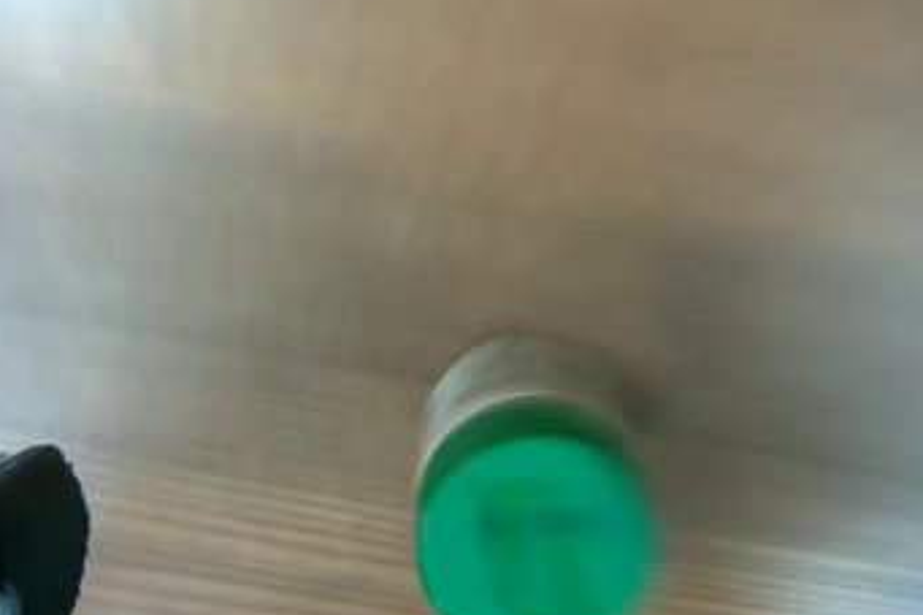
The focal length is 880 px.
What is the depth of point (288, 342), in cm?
30.0
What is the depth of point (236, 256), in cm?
29.5
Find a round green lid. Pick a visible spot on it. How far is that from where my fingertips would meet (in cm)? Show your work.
Where the fingertips would meet: pixel (530, 498), depth ~ 9.5 cm
Round green lid: pixel (531, 518), depth ~ 22.3 cm
Ahead = object depth - fingertip depth = 22.3 - 9.5 = 12.8 cm
Right of the fingertips ~ -0.1 cm
Down from the fingertips ~ 5.1 cm
Straight-line distance = sqrt(ahead**2 + right**2 + down**2) = sqrt(12.8**2 + (-0.1)**2 + 5.1**2) = 13.8 cm
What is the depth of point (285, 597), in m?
0.313
